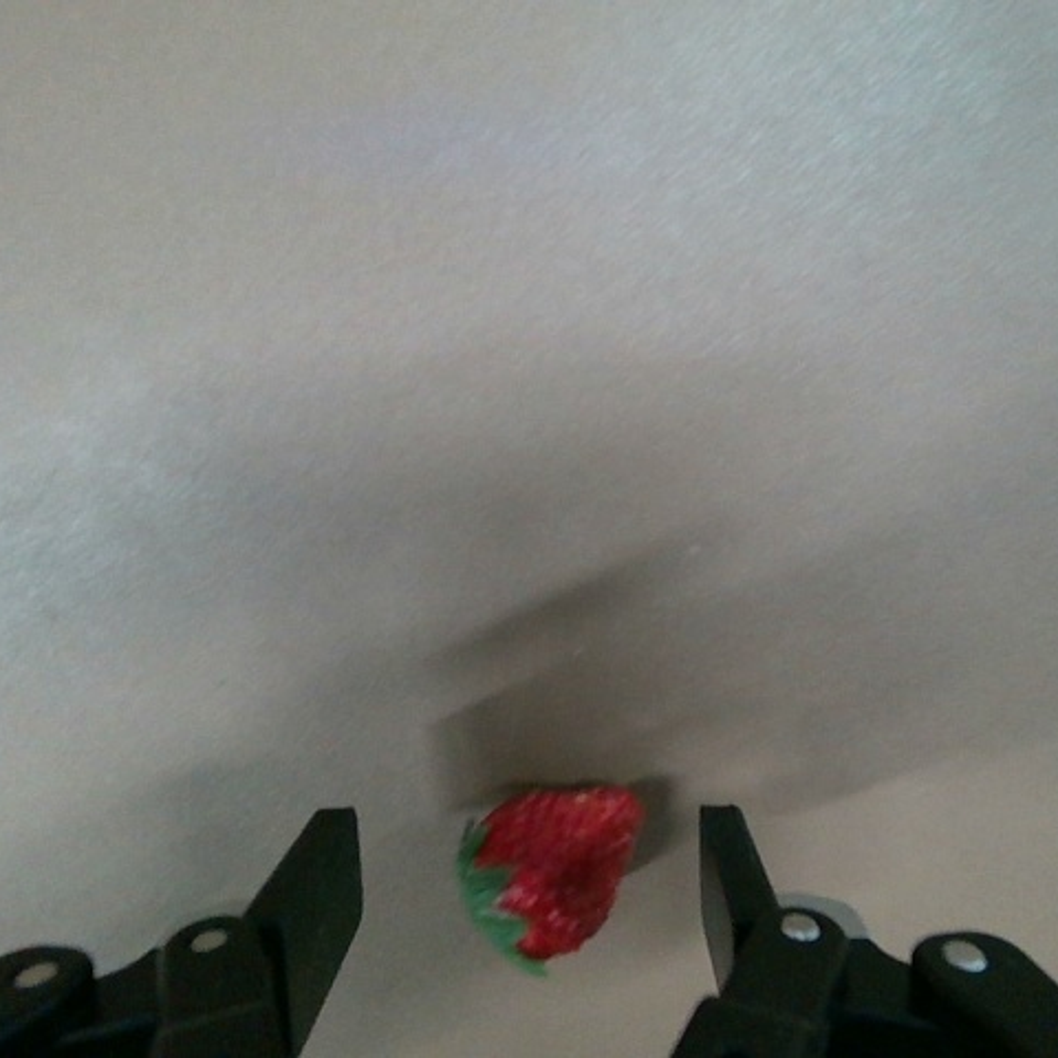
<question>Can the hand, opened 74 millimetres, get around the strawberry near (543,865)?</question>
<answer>yes</answer>
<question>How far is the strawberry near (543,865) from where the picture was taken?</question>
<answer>roughly 154 millimetres</answer>
